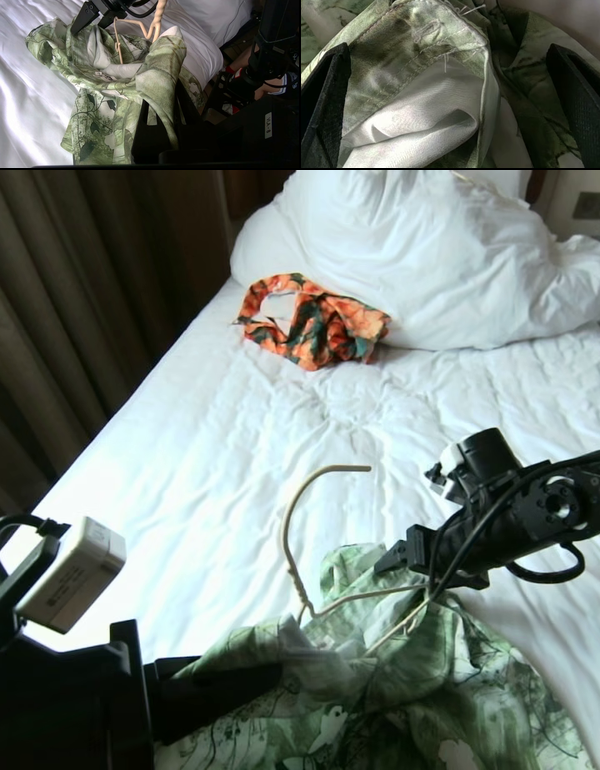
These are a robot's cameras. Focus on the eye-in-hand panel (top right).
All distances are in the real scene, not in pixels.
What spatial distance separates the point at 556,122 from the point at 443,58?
0.176ft

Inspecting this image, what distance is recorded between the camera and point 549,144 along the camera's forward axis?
126mm

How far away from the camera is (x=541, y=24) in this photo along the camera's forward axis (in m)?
0.133

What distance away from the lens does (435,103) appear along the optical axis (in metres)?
0.109

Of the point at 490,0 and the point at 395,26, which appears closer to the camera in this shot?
the point at 395,26

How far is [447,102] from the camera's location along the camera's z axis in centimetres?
10.8

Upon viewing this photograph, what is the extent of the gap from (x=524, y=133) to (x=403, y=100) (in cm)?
5.5

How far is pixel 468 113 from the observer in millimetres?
106

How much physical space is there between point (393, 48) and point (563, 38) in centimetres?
7.3

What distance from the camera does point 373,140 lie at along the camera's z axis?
0.132 m

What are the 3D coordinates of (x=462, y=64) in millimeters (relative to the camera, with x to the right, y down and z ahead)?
(4, -7, 111)

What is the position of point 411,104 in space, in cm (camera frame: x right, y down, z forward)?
(-1.5, 0.8, 11.3)

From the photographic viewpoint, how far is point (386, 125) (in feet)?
0.402

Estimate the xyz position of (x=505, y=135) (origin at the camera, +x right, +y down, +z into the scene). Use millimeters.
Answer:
(21, 20, 119)

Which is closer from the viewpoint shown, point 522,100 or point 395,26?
point 395,26

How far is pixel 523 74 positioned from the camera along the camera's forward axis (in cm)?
13.2

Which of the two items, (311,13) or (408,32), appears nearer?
(408,32)

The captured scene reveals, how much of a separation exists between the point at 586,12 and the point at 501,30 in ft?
0.116

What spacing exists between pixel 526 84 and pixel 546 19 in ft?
0.099

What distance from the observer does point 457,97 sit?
4.25 inches
